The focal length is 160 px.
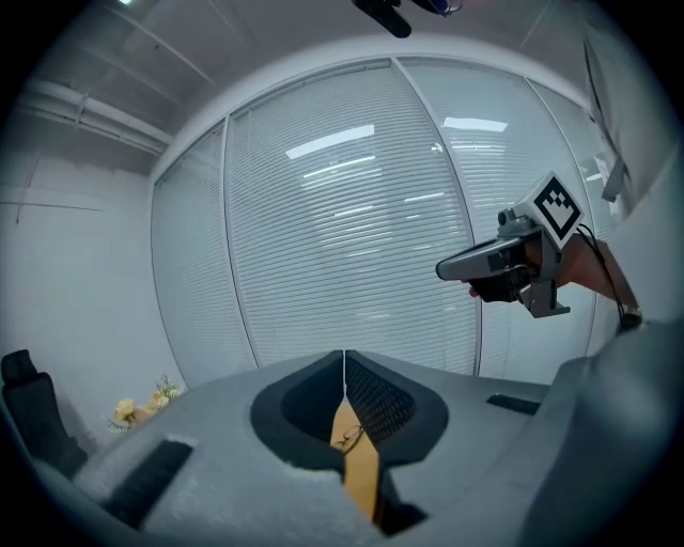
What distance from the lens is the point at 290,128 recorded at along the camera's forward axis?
25.29 inches

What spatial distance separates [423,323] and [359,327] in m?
0.264

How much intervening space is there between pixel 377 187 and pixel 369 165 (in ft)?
0.359

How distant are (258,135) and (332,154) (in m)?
0.500

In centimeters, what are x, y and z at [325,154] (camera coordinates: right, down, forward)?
(-7.8, -52.2, 62.1)

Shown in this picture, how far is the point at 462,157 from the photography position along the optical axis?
1.663 feet

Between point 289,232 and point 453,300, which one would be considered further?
point 289,232

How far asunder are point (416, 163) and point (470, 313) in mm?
659

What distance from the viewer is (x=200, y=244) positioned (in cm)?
76.6

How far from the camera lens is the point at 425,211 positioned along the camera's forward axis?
56.7cm

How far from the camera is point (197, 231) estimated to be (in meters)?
0.767

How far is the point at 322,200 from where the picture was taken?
639mm

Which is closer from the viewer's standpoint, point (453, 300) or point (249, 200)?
point (453, 300)

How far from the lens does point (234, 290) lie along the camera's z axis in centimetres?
72.0

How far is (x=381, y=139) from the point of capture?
1.880 feet

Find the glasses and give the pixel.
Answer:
[347, 435]

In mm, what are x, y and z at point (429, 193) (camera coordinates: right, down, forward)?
(341, -309, 558)

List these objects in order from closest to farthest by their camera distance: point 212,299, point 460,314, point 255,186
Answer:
point 460,314 → point 255,186 → point 212,299
